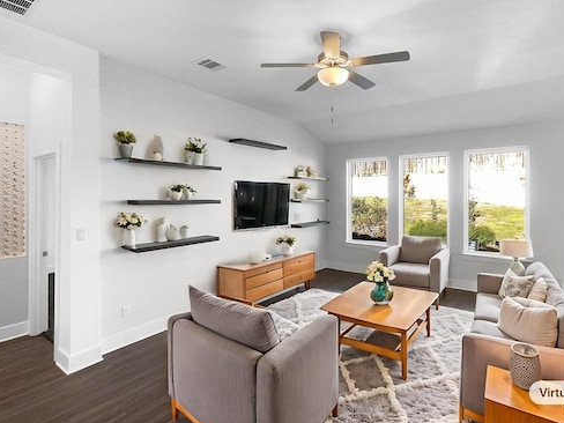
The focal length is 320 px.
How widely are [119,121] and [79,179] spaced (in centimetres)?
76

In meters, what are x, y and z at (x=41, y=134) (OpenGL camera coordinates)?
(-2.56, 0.83, -3.42)

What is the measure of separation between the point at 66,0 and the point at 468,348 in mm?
3626

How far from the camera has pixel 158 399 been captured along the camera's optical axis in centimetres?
255

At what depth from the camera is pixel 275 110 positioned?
498 centimetres

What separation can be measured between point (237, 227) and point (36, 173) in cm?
244

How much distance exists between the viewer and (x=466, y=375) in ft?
7.02

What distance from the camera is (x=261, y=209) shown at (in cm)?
506

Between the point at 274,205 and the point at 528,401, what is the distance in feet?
13.3

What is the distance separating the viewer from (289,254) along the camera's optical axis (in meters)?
5.16

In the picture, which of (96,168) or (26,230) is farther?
(26,230)

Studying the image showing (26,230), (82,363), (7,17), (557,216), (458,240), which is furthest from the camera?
(458,240)

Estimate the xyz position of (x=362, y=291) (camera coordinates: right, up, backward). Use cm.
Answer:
(93, -91, -369)

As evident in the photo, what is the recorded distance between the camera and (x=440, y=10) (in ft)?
7.10

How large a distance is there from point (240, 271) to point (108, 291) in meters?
1.49

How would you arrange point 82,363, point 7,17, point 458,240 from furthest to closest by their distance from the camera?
point 458,240 → point 82,363 → point 7,17

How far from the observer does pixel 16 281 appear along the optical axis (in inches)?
142

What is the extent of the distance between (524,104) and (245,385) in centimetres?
485

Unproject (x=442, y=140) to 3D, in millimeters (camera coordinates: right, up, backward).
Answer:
(2784, 1244, -5346)

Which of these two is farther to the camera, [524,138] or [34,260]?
[524,138]

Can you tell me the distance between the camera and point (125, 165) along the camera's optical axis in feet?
11.1

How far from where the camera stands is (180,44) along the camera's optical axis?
2.82 meters

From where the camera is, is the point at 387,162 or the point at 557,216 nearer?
the point at 557,216
